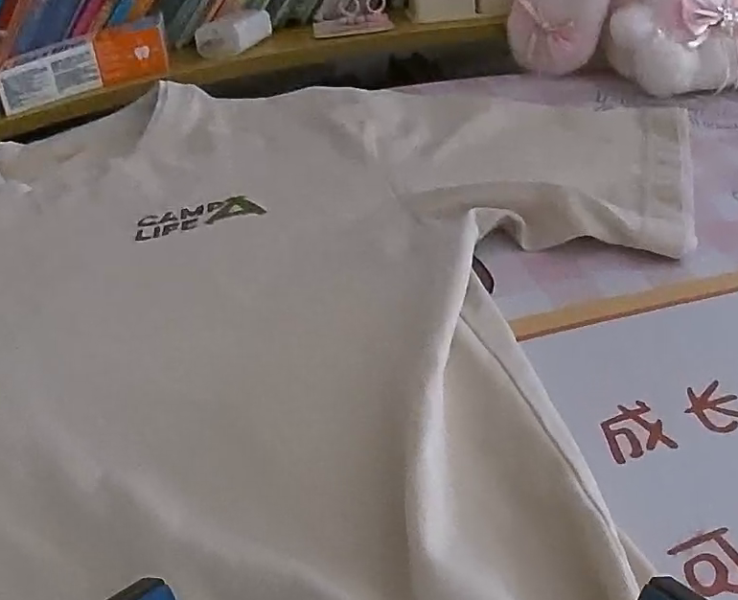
- depth check: pixel x=17, y=135 vs pixel x=484, y=398, which is farther
- The more distant is pixel x=17, y=135.
- Given pixel x=689, y=30 and pixel x=323, y=231, return the one closer to the camera.
- Pixel x=323, y=231, I think.
- Depth estimate for pixel x=335, y=159, please.
- That's 44.2 cm.
- Find the depth of pixel x=486, y=49.
- Depth: 58.3 cm.
